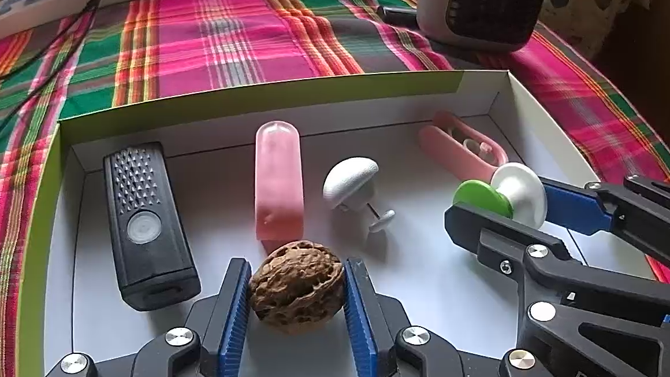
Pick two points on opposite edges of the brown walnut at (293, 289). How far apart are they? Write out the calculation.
Physical size ≈ 3.1 cm
Edges: (256, 314), (338, 260)
Apparent size = √((338 - 256)² + (314 - 260)²) = 98 px
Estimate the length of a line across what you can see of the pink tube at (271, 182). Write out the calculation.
Physical size ≈ 1.7 cm
Edges: (255, 182), (301, 182)
Apparent size = 301 - 255 = 46 px
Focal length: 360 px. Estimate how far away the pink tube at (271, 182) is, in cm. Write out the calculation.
Distance from the camera = focal length · physical size / apparent size = 360 · 1.7 / 46 = 13.3 cm
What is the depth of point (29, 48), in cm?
24.2
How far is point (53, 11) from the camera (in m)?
0.269
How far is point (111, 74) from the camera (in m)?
0.207
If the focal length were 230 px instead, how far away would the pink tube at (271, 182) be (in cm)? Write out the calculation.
Distance from the camera = focal length · physical size / apparent size = 230 · 1.7 / 46 = 8.5 cm
